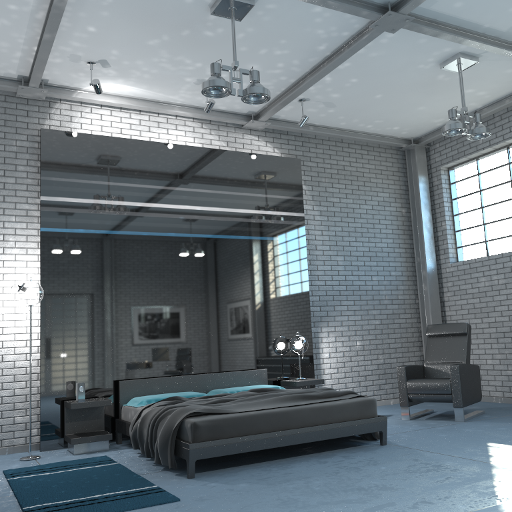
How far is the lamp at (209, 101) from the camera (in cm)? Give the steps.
Endpoints: (206, 81), (207, 113)
True span ≈ 36.4 cm
Span in the image = √((207 - 206)² + (113 - 81)²) = 32 px
Focal length ≈ 590 px
Depth = focal length × true span / span in the image = 590 × 36.4 / 32 = 671.1 cm
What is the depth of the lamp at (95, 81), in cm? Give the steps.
Endpoints: (90, 60), (97, 94)
True span ≈ 35.8 cm
Span in the image = √((97 - 90)² + (94 - 60)²) = 35 px
Depth = focal length × true span / span in the image = 590 × 35.8 / 35 = 603.5 cm
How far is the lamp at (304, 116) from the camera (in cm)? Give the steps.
Endpoints: (303, 98), (302, 127)
True span ≈ 37.2 cm
Span in the image = √((303 - 302)² + (127 - 98)²) = 29 px
Depth = focal length × true span / span in the image = 590 × 37.2 / 29 = 756.8 cm
